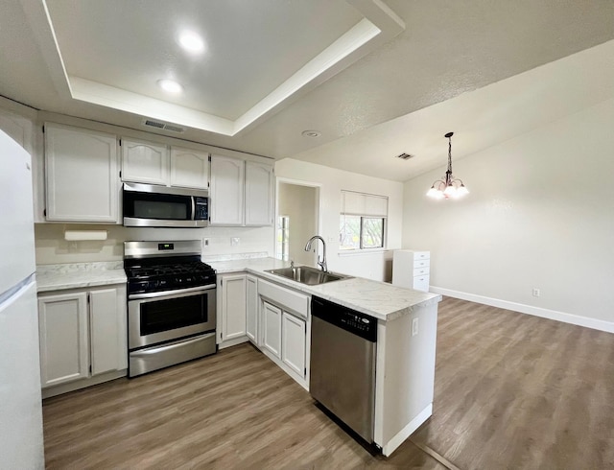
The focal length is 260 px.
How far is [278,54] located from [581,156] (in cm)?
487

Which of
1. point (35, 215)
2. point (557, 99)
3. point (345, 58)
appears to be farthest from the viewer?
point (557, 99)

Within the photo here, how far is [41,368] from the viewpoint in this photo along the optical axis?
202cm

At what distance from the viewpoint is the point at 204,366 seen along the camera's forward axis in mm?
2619

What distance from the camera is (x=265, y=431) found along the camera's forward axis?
1.82 metres

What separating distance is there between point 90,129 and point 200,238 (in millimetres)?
1512

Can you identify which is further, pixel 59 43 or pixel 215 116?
pixel 215 116

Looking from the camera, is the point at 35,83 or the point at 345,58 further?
the point at 35,83

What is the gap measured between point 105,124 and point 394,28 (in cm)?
267

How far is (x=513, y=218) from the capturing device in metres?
4.52

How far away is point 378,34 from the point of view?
4.30 ft

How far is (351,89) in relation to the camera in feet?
6.12

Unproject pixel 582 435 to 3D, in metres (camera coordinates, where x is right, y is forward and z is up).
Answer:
(1.97, 1.84, -1.44)

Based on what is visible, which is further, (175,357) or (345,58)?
(175,357)

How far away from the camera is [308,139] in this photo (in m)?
2.91

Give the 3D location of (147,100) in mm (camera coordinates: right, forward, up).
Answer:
(-1423, 2289, 1201)

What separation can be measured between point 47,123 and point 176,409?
264cm

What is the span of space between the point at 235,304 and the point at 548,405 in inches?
119

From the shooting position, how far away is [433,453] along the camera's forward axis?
167 cm

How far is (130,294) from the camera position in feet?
7.68

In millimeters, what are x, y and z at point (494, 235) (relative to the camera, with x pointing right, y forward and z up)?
(3462, 4742, -9)

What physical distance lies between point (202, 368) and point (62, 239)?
189 centimetres

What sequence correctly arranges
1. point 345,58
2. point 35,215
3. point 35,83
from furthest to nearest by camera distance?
point 35,215 > point 35,83 > point 345,58
